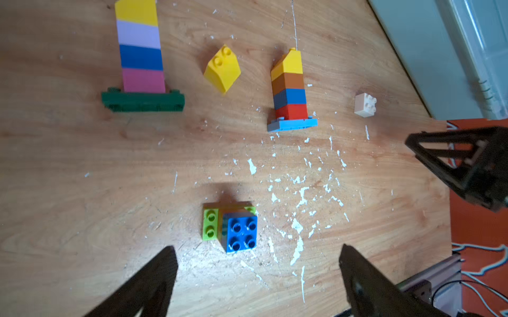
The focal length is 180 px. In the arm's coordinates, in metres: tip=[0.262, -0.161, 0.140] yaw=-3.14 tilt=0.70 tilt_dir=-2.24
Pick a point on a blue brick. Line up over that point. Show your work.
Blue brick: at (290, 96)
Going straight down, the gripper lands at: (205, 205)
Error right in the picture ≈ 0.097 m
Error up in the picture ≈ 0.128 m
Picture right, in the arm's axes = (cos(yaw), sin(yaw)) = (cos(-3.14), sin(-3.14)) = (-1.000, -0.002)
Picture up, in the arm's axes = (-sin(yaw), cos(yaw)) = (0.002, -1.000)
Move = error right · picture right + error up · picture up = 0.097 · (-1.000, -0.002) + 0.128 · (0.002, -1.000) = (-0.097, -0.128) m
New position = tip + move = (0.262, -0.161) + (-0.097, -0.128) = (0.165, -0.289) m
Length of the move = √((-0.097)² + (-0.128)²) = 0.161 m
Lined up before the move (within 0.02 m)? 0.161 ≥ 0.02, so no
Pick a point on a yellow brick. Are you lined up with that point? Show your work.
Yellow brick: at (223, 71)
Going straight down, the gripper lands at: (205, 205)
Error right in the picture ≈ 0.010 m
Error up in the picture ≈ 0.140 m
Picture right, in the arm's axes = (cos(yaw), sin(yaw)) = (cos(-3.14), sin(-3.14)) = (-1.000, -0.002)
Picture up, in the arm's axes = (-sin(yaw), cos(yaw)) = (0.002, -1.000)
Move = error right · picture right + error up · picture up = 0.010 · (-1.000, -0.002) + 0.140 · (0.002, -1.000) = (-0.010, -0.140) m
New position = tip + move = (0.262, -0.161) + (-0.010, -0.140) = (0.252, -0.301) m
Length of the move = √((-0.010)² + (-0.140)²) = 0.140 m
Lined up (within 0.02 m)? 0.140 ≥ 0.02, so no
